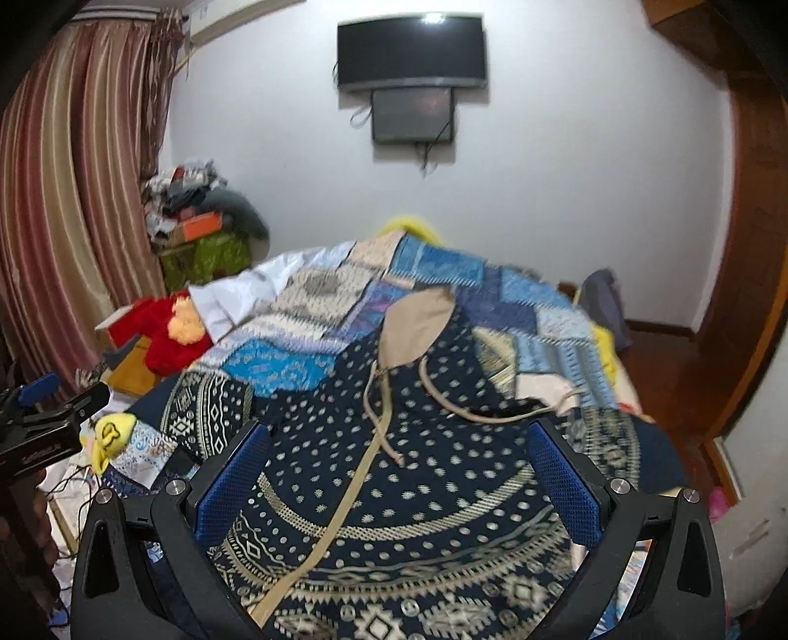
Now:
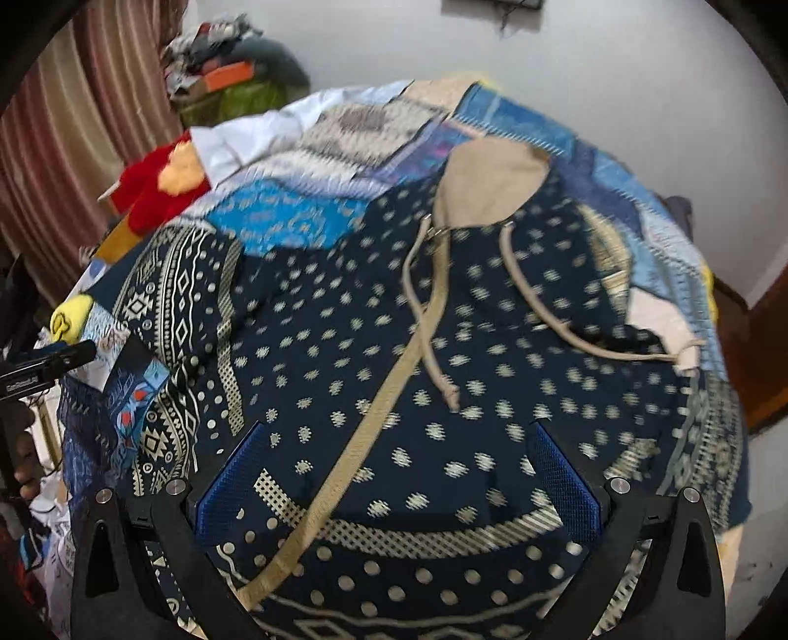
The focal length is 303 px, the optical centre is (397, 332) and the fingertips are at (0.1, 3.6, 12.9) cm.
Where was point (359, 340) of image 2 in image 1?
[342, 442]
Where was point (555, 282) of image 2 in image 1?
[457, 387]
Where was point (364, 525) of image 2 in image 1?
[361, 527]
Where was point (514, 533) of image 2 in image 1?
[450, 522]
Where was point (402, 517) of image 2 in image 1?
[381, 521]
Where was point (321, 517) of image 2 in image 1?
[336, 528]
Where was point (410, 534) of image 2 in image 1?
[387, 528]
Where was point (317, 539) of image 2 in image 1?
[335, 538]
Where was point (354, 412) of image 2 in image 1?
[346, 477]
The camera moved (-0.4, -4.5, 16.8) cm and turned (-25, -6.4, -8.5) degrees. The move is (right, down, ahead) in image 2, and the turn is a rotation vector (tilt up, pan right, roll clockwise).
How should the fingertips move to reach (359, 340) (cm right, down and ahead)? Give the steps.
Same point in image 1: (342, 442)
Lens distortion: too large to triangulate
Depth by eye ≈ 25.2 cm
Right of the camera = (x − centre x) × depth / focal length = (359 − 397) × 25.2 / 303 = -3.2 cm
Down from the camera = (y − centre y) × depth / focal length = (340 − 332) × 25.2 / 303 = 0.7 cm
Offset = (right, down, depth) − fingertips = (-3.2, 0.7, 25.2) − (0.1, 3.6, 12.9) = (-3.3, -2.9, 12.3) cm
Would the fingertips close on that exact spot? no
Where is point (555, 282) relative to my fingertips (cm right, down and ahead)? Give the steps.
Same point in image 1: (457, 387)
Lens distortion: too large to triangulate
Depth by eye ≈ 23.2 cm
Right of the camera ≈ 13.5 cm
Down from the camera ≈ -4.2 cm
Offset = (right, down, depth) − fingertips = (13.5, -4.2, 23.2) − (0.1, 3.6, 12.9) = (13.4, -7.8, 10.3) cm
Would the fingertips close on that exact spot? no
